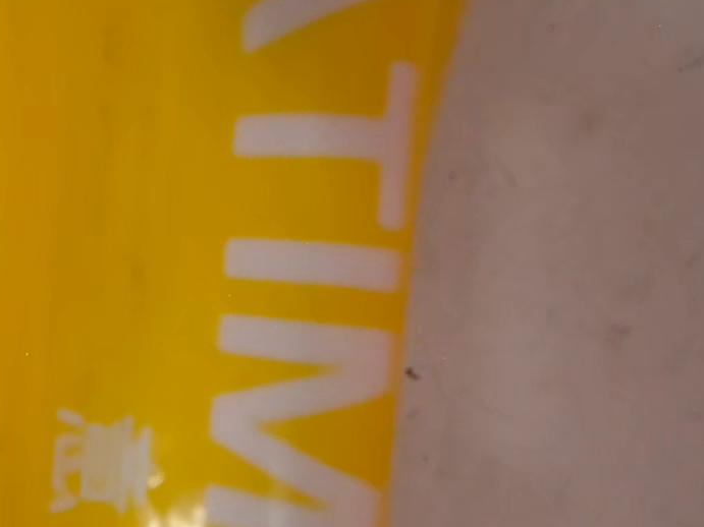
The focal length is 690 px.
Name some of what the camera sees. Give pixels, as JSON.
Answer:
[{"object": "yellow-ended spaghetti bag", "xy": [98, 213]}]

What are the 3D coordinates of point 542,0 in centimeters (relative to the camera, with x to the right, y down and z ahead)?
(2.4, -3.4, 11.4)

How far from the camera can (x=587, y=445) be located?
0.115 meters

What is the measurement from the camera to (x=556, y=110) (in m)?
0.114

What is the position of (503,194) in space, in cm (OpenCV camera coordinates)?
(1.9, -0.9, 11.2)

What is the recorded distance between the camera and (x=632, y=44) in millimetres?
117

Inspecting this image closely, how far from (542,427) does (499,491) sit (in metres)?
0.010

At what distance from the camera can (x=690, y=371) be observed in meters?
0.120

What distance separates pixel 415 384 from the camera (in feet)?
0.354

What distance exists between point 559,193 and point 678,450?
0.124 feet

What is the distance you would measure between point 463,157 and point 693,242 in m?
0.033

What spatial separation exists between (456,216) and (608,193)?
0.021m

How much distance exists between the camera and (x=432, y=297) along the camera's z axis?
0.356 ft

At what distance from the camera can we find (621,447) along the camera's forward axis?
0.384ft

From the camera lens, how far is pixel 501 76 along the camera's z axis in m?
0.112
